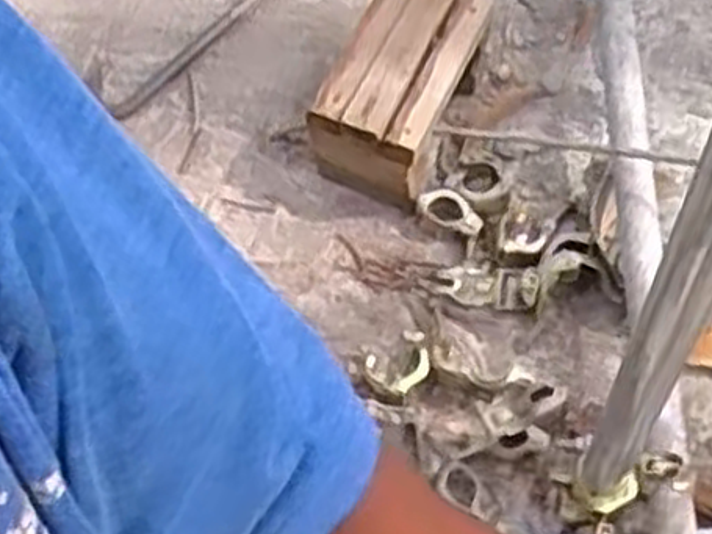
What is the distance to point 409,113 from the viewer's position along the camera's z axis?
56.64 inches

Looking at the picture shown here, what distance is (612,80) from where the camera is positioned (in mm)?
1535

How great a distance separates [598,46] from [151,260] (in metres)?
1.427

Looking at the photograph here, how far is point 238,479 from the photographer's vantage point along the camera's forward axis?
29.8cm

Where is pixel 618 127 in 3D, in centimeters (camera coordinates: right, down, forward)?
(33.3, -17.7, 146.5)

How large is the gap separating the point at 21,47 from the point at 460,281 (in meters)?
1.234

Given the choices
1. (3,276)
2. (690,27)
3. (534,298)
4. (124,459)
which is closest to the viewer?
(3,276)

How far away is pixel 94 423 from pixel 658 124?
143.9 centimetres

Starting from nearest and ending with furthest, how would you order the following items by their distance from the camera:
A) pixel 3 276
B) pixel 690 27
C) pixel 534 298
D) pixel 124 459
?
pixel 3 276
pixel 124 459
pixel 534 298
pixel 690 27

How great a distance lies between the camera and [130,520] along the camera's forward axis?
0.959 ft

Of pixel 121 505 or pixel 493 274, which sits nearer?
pixel 121 505

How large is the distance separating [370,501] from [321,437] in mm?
22

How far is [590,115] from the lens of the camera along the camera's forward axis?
1.640 meters

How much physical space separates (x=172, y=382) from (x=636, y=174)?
1.166 meters

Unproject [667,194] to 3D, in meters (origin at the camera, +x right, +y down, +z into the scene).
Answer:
(0.409, -0.095, 1.520)

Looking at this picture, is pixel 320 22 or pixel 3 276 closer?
pixel 3 276

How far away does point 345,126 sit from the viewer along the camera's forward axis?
143.2 centimetres

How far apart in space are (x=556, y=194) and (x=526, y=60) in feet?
0.769

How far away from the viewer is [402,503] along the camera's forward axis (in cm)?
31.5

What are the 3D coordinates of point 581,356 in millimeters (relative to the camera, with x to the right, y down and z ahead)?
(280, 111, 1448)

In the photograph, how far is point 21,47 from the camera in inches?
10.78

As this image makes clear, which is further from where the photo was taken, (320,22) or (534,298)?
(320,22)

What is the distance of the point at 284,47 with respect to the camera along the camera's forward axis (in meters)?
1.725
